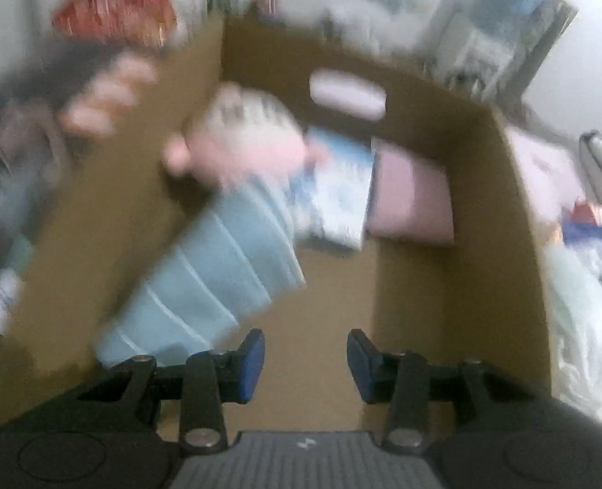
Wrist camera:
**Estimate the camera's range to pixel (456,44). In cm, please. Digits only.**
131.8

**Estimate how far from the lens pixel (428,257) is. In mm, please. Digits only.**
306

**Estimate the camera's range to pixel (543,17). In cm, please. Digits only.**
104.5

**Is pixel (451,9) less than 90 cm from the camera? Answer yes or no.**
no

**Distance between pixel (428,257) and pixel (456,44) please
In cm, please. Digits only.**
152.6

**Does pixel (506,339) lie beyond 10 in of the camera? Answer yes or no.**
no

